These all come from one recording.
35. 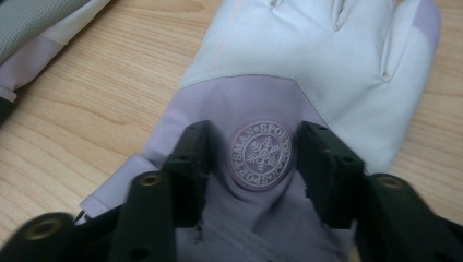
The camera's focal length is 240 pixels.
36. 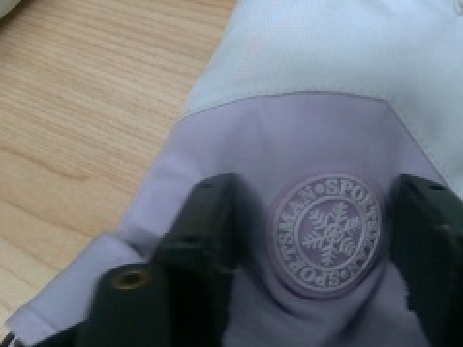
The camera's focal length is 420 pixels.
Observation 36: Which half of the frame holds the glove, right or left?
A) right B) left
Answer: A)
